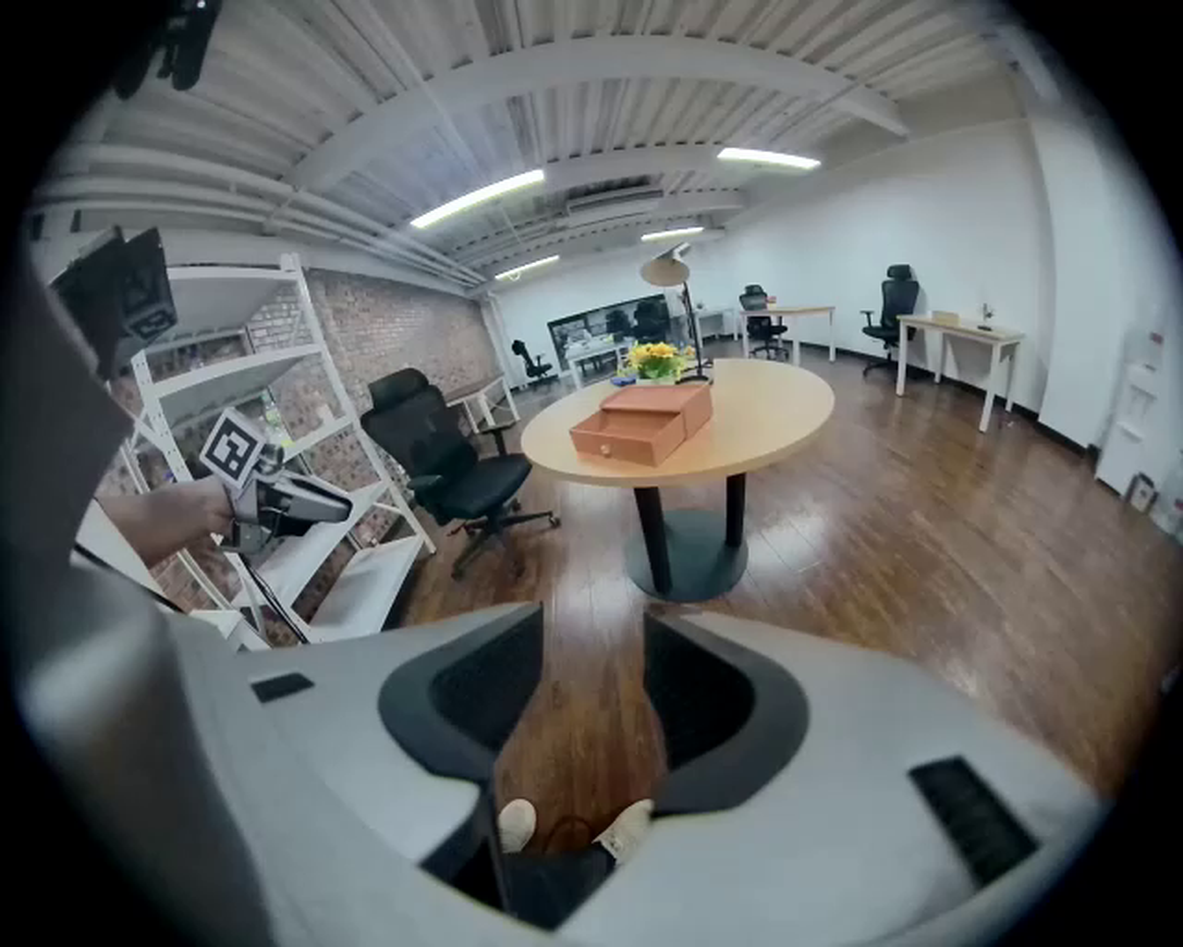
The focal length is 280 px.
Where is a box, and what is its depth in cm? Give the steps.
Pixel: (642, 422)
Opposite edges: (571, 429), (708, 422)
Span in the image = sqrt((708 - 571)^2 + (429 - 422)^2) = 137 px
Physical span ≈ 30.9 cm
Depth = focal length * physical span / span in the image = 280 * 30.9 / 137 = 63.2 cm
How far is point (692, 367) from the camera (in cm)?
102.8
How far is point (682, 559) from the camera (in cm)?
114.1
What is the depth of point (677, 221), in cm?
407.1
